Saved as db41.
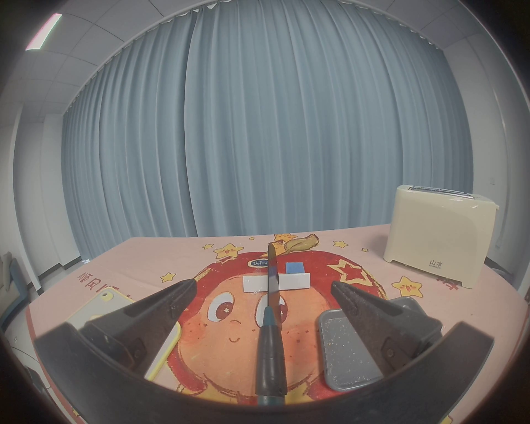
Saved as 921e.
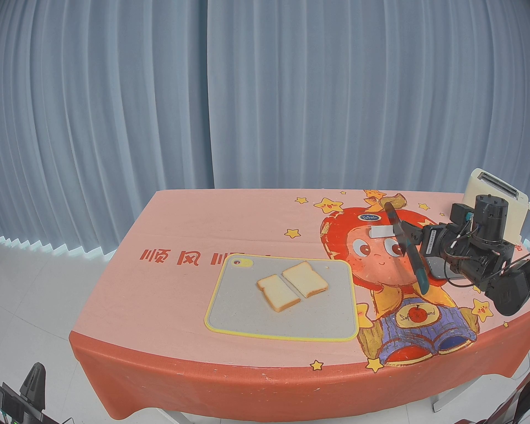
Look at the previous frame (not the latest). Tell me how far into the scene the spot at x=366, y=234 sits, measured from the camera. 39.2 cm.
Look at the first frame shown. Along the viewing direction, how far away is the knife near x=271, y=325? The depth is 11.1 cm.
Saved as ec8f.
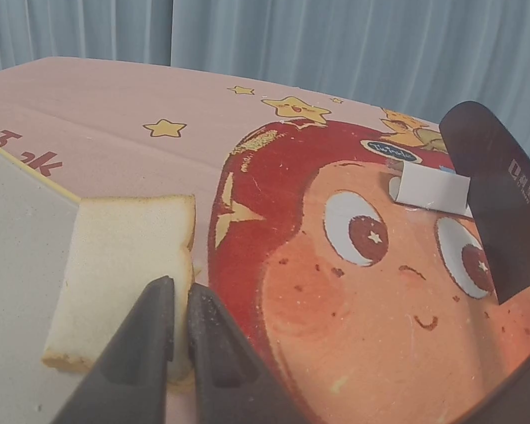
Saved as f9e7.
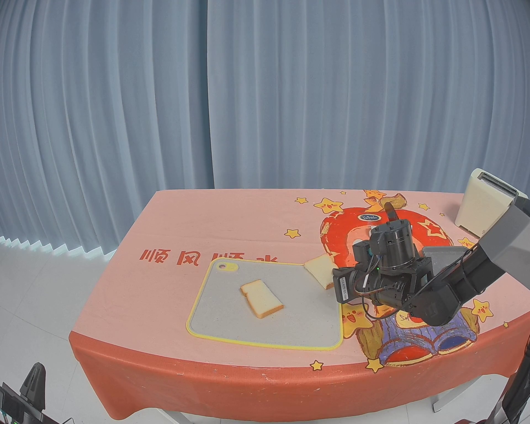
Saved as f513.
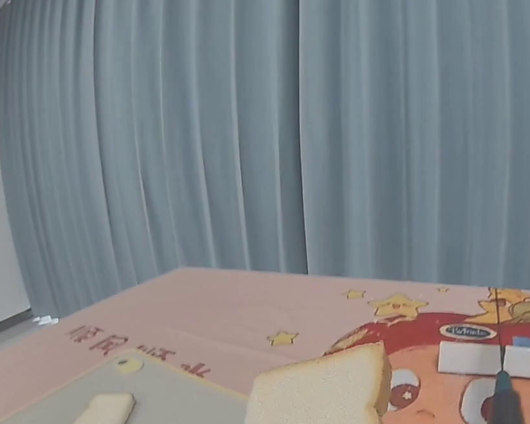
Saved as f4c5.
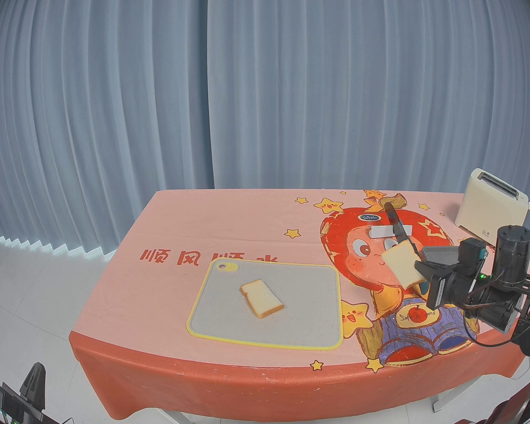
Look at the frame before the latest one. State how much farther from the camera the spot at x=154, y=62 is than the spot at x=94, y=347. My estimate is 110.2 cm.
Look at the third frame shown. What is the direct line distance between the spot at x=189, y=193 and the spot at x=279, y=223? About 5.4 cm.
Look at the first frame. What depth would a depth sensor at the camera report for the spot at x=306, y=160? It's 86.8 cm away.
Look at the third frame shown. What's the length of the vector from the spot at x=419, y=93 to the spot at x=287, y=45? 47.1 cm or so.
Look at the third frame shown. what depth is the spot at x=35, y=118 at I'd estimate 16.8 cm.
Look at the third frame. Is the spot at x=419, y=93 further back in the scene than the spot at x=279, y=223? yes
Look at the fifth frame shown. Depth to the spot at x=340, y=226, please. Roughly 110.0 cm from the viewpoint.
